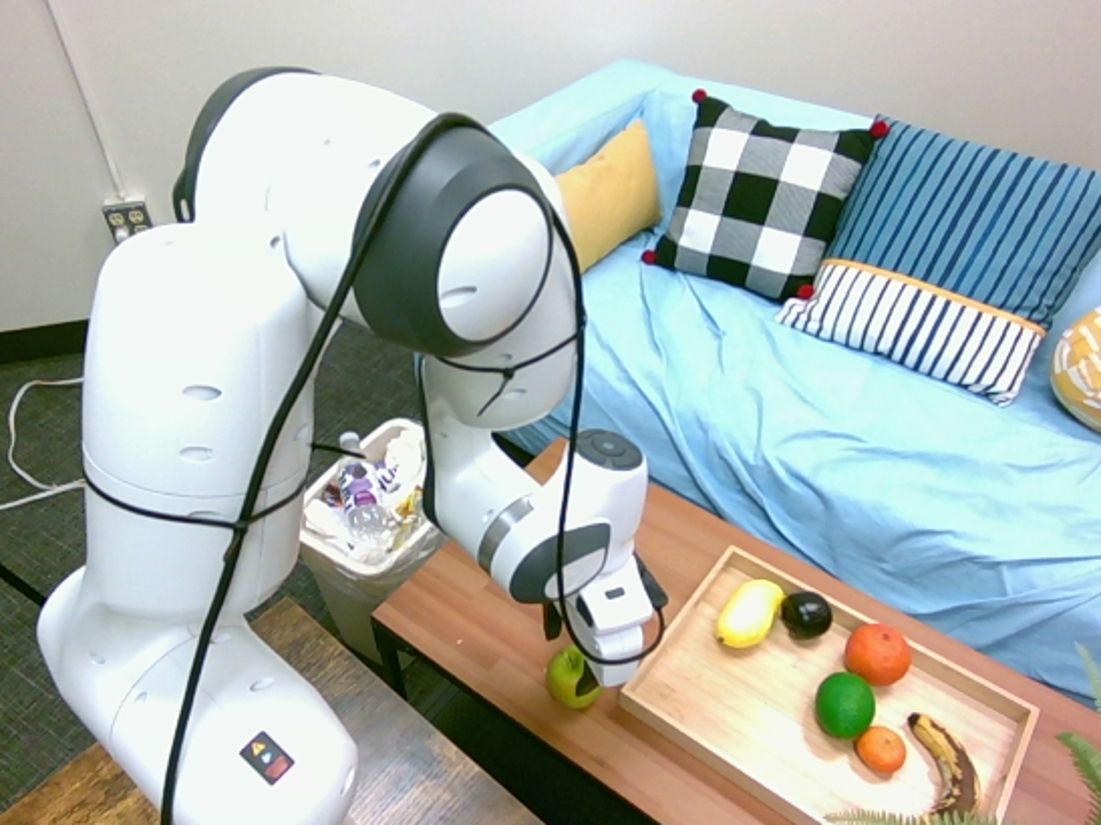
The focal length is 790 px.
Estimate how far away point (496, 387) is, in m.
0.518
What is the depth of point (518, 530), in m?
0.693
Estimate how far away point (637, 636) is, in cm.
79.3
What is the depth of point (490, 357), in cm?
49.8
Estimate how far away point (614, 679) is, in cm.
81.2
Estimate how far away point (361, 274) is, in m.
0.352
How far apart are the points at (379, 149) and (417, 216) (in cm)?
4.3
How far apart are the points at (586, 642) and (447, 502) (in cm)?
23.2
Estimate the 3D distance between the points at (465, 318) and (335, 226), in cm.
7.1
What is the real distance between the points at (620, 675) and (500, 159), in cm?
59.2
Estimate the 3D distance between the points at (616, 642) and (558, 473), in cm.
19.3
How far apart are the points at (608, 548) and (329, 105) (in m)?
0.461
